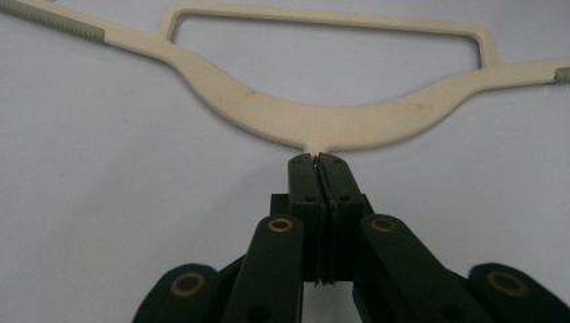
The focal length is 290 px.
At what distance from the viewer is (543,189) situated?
4.40 inches

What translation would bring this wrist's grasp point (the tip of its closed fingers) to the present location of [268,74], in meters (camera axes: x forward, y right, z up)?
(0.016, -0.017, 0.046)

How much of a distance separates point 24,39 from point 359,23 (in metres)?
0.16

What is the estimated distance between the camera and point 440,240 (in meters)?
0.10

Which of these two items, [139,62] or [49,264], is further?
[139,62]

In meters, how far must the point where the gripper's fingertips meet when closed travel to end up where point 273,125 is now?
0.03

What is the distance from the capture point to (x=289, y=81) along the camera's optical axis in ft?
0.42

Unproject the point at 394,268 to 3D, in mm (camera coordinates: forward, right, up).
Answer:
(55, 21, -20)

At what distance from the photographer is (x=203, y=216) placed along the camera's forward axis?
10.8 cm

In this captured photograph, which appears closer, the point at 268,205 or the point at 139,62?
the point at 268,205

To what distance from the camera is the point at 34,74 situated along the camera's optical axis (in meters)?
0.13

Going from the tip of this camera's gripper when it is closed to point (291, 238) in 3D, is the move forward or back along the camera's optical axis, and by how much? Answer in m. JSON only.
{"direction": "back", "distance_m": 0.051}

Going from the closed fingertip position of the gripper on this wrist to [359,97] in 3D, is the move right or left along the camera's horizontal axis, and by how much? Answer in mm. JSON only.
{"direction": "right", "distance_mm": 22}

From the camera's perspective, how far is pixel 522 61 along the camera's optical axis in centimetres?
13.3

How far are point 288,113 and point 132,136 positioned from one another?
0.07 m

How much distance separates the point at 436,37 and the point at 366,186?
0.275 ft

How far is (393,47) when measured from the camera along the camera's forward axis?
5.33 inches

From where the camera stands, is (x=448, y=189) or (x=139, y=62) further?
(x=139, y=62)

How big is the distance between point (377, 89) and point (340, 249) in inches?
3.16

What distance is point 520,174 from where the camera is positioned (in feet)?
0.37

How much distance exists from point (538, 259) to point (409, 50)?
97mm

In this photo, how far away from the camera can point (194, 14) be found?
142 millimetres

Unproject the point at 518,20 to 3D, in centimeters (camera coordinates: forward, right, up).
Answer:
(14.1, 11.3, 6.8)

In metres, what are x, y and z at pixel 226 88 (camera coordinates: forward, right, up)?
(0.125, -0.025, 0.031)

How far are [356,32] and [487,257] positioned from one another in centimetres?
10.9
